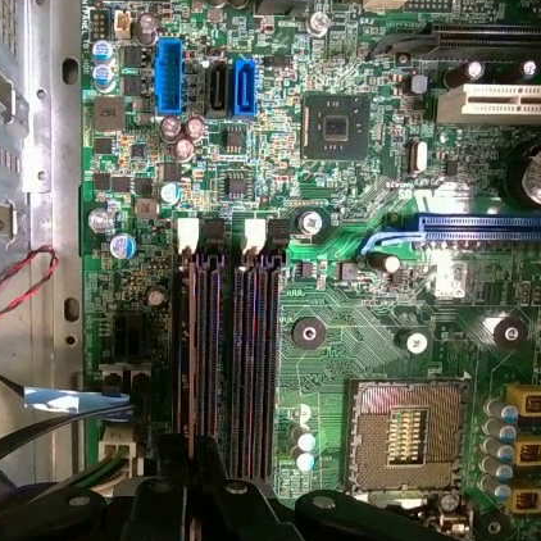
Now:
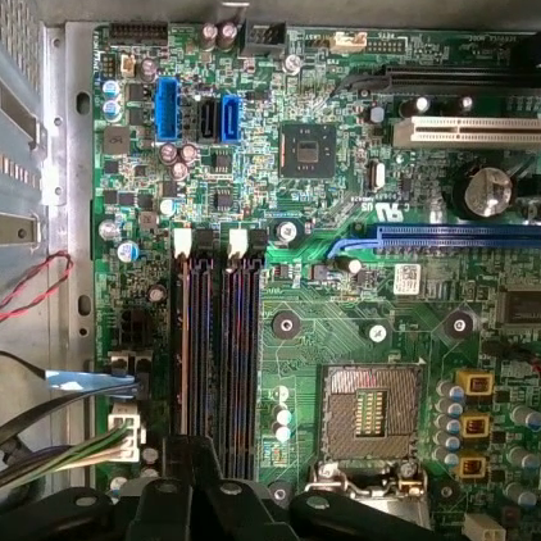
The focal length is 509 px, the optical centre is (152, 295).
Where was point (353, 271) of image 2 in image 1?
[389, 269]
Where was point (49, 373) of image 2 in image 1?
[28, 390]
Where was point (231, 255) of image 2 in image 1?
[246, 251]
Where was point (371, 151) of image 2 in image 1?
[410, 129]
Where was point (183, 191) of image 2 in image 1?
[189, 175]
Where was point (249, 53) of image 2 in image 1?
[267, 10]
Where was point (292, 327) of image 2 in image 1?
[316, 336]
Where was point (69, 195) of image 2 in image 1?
[55, 180]
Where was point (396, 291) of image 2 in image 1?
[438, 294]
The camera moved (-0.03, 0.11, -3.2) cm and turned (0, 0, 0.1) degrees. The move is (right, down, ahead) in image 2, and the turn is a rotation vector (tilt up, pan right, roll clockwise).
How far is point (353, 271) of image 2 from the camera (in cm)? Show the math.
Match in image 1: (389, 269)
Lens distortion: small
Without the rotation = (389, 269) rotated by (0, 0, -0.1) degrees = (389, 269)
Parallax in x = 389 - 353 = 36 px
Pixels from centre = 389 - 152 = 237 px
Depth = (focal length · move right - pixels from centre · move ahead) / parallax = (509 · (-0.03) - 237 · (-3.2)) / 36 = (-15.27 - (-758.4)) / 36 = 743.13 / 36 = 20.6 cm
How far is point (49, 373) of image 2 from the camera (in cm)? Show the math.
Match in image 1: (28, 390)
Lens distortion: small
Without the rotation = (28, 390) rotated by (0, 0, -0.1) degrees = (28, 390)
Parallax in x = 28 - 49 = -21 px
Pixels from centre = 28 - 152 = -124 px
Depth = (focal length · move right - pixels from centre · move ahead) / parallax = (509 · (-0.03) - (-124) · (-3.2)) / (-21) = (-15.27 - 396.8) / (-21) = -412.07 / (-21) = 19.6 cm
